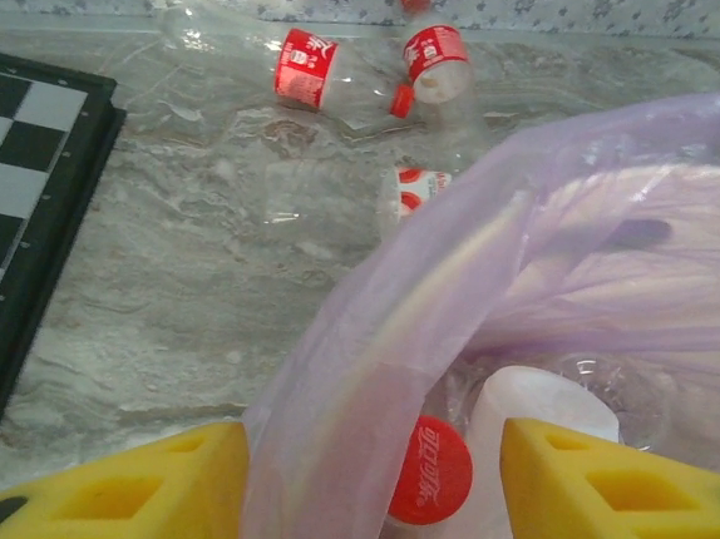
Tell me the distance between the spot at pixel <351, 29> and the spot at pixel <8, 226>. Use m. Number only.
0.402
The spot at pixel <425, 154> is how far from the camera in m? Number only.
0.498
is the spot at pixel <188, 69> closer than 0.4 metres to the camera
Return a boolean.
false
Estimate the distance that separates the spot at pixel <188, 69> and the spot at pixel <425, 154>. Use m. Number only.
0.249
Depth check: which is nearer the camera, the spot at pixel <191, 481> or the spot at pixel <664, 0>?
spot at pixel <191, 481>
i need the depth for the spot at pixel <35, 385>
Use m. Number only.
0.349
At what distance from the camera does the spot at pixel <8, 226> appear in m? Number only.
0.347
